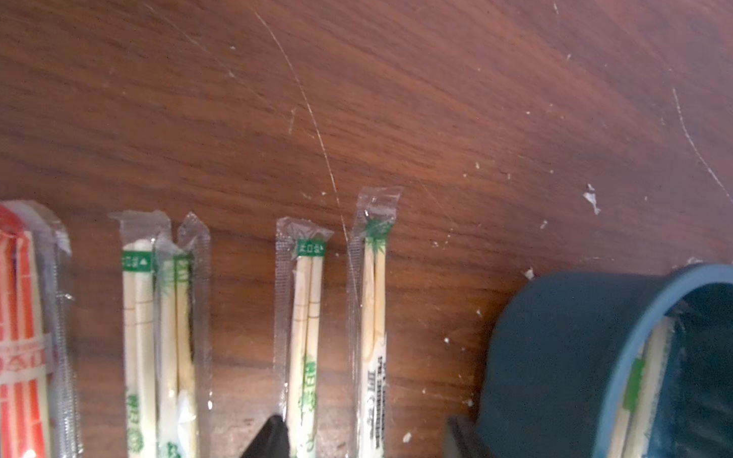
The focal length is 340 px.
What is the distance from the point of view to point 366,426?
0.458 feet

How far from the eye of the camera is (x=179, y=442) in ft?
0.379

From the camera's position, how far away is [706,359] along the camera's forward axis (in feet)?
0.627

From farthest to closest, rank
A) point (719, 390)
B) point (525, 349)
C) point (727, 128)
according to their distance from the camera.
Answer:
point (727, 128)
point (719, 390)
point (525, 349)

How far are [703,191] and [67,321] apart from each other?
1.076 feet

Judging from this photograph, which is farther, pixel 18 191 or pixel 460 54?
pixel 460 54

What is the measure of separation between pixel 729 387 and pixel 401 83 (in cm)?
22.8

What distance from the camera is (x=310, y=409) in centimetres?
13.1

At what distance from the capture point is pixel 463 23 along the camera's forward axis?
149 mm

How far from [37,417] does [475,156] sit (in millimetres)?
180

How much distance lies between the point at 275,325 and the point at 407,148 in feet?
0.277

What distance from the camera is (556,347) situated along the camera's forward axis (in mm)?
118

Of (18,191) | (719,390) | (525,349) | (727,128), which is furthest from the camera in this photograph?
(727,128)

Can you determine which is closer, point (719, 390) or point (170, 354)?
point (170, 354)

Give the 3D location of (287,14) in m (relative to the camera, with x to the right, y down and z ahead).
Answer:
(-0.029, -0.073, 0.124)

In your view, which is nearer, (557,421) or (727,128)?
(557,421)

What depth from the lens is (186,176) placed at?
0.377ft

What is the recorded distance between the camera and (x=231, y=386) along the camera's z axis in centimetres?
12.3

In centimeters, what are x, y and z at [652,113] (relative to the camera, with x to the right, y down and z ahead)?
(16.2, -6.2, 19.4)

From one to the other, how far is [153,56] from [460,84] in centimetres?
11.8

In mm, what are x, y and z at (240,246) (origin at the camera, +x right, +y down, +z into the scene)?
(-45, 6, 122)

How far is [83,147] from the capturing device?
10.5cm

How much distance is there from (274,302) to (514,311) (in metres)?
0.101
